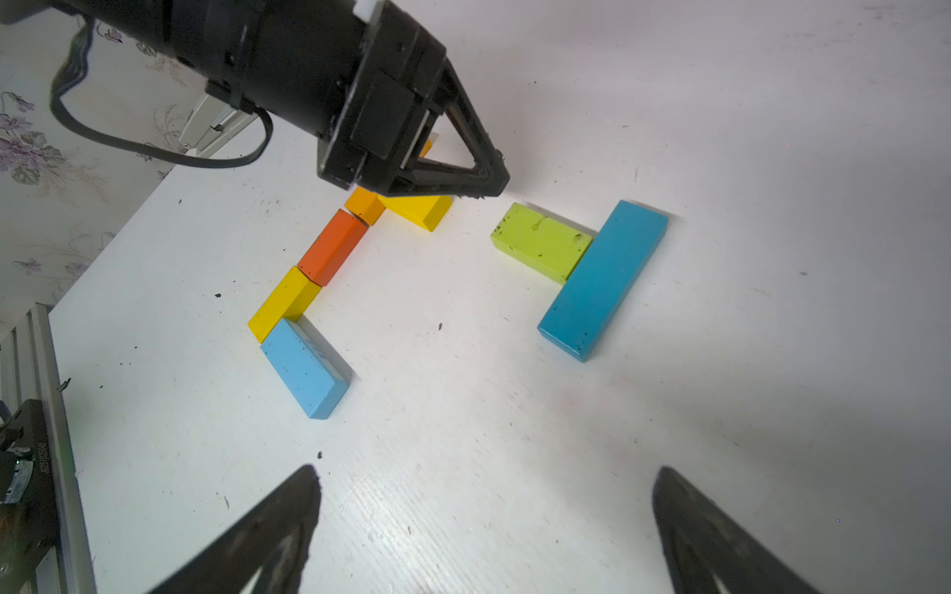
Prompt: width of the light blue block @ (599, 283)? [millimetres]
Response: 30 mm

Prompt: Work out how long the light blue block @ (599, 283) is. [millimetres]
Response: 90 mm

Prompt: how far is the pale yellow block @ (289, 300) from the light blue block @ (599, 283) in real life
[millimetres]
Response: 242 mm

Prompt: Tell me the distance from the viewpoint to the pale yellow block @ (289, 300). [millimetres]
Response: 276 mm

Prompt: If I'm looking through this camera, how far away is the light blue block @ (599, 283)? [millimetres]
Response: 187 mm

